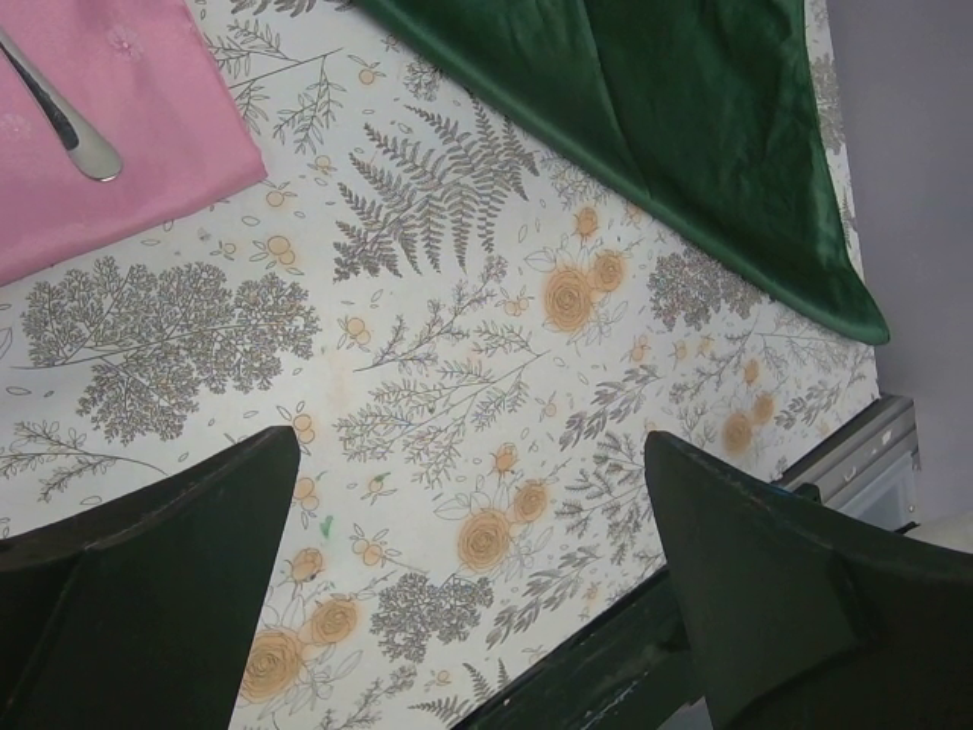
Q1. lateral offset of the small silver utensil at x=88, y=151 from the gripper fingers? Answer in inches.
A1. 7 left

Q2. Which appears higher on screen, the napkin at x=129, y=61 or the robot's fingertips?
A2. the napkin at x=129, y=61

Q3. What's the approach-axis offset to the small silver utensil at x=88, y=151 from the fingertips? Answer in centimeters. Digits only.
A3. 16

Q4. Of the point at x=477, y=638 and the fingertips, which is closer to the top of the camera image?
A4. the fingertips

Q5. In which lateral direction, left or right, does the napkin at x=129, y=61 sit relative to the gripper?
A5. left

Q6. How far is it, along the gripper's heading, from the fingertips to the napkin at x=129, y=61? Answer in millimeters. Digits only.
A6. 197

